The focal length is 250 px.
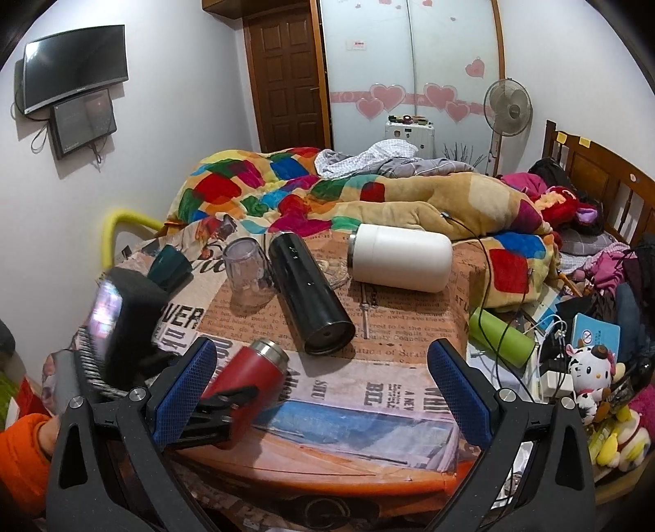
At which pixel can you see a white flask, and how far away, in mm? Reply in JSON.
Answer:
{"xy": [398, 257], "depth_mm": 311}

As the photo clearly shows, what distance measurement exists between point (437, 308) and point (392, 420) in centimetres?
16.9

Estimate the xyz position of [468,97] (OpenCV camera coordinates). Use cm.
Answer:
(122.5, -142.2, 143.0)

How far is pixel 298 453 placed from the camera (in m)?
0.209

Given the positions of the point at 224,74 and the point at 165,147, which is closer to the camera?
the point at 165,147

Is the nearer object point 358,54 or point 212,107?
point 358,54

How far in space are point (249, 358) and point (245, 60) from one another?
3.123 metres

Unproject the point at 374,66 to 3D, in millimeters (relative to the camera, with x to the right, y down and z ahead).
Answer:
(440, -1635, 1494)

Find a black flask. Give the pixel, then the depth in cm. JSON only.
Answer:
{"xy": [311, 292], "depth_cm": 29.5}

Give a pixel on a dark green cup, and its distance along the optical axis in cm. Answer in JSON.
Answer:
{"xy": [168, 261], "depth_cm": 39.1}

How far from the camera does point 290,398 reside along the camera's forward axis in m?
0.258

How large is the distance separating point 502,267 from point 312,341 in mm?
484

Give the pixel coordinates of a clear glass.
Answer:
(245,272)

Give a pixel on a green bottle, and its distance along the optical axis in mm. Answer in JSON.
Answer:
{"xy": [516, 348], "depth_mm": 362}

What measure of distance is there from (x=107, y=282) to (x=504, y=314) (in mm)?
657

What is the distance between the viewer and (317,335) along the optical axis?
0.865 feet

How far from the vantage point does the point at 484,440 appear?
5.7cm

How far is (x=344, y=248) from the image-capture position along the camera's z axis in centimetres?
57.9

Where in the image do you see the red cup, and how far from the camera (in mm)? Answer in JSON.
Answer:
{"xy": [249, 379], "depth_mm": 219}

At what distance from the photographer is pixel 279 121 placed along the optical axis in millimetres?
2490

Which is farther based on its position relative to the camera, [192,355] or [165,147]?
[165,147]

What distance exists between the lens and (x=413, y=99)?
1600mm

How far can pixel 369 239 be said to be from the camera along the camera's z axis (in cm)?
32.5
